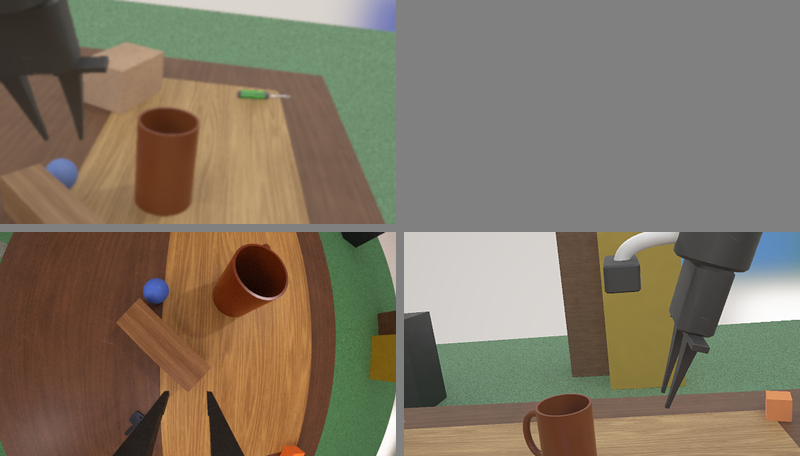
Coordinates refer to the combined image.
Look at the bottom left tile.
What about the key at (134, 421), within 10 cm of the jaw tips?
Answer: no
